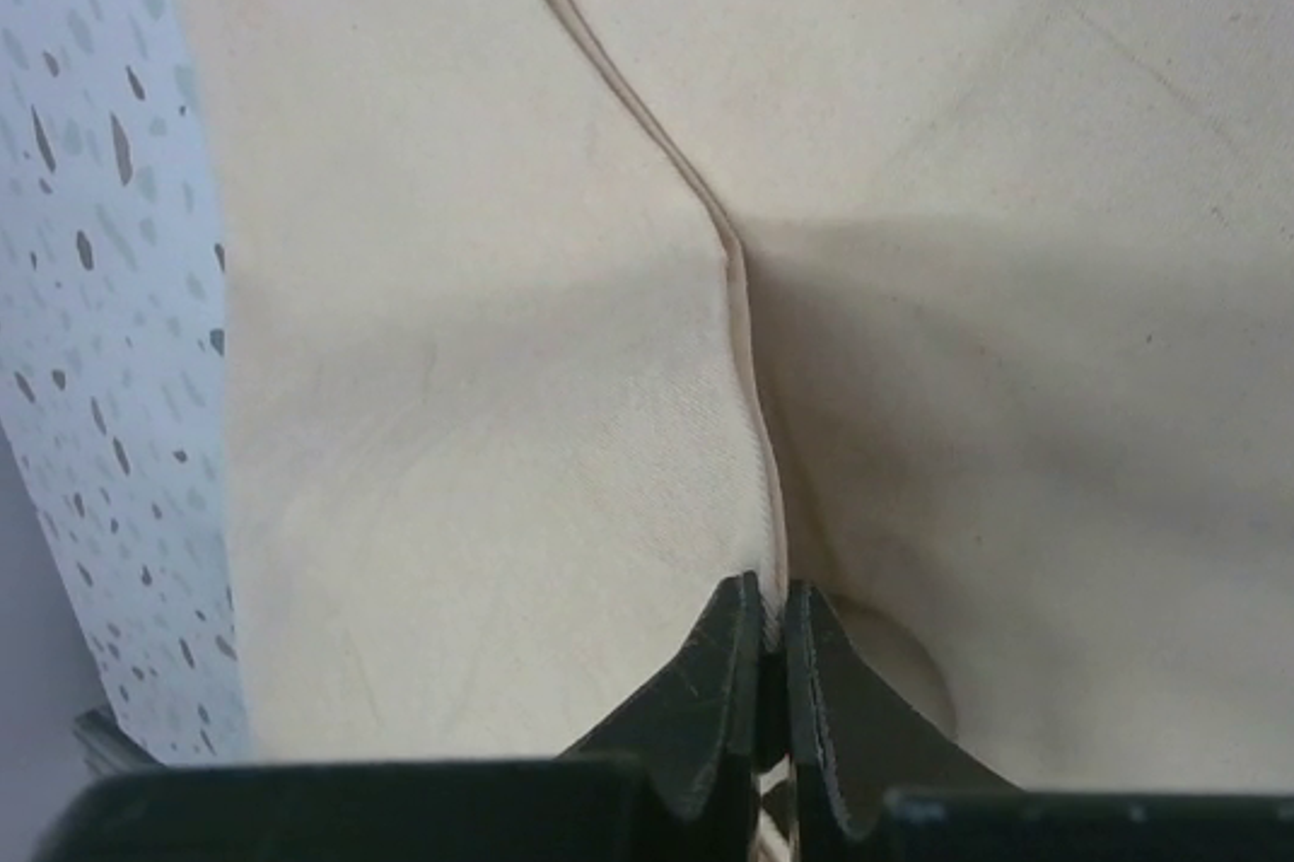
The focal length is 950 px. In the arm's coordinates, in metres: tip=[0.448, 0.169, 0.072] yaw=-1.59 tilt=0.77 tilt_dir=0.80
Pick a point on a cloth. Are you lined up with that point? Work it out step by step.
Cloth: at (1128, 201)
Going straight down, the gripper lands at: (940, 492)
Gap right in the picture: about 0.032 m
Gap up in the picture: about 0.059 m
Picture right, in the arm's axes = (cos(yaw), sin(yaw)) = (cos(-1.59), sin(-1.59)) = (-0.019, -1.000)
Picture up, in the arm's axes = (-sin(yaw), cos(yaw)) = (1.000, -0.019)
Move = gap right * picture right + gap up * picture up = 0.032 * (-0.019, -1.000) + 0.059 * (1.000, -0.019) = (0.058, -0.033) m
Goal = tip + move = (0.448, 0.169) + (0.058, -0.033) = (0.506, 0.136) m
Distance to move = sqrt(0.058^2 + (-0.033)^2) = 0.067 m
Lined up (within 0.02 m)? 0.067 >= 0.02, so no
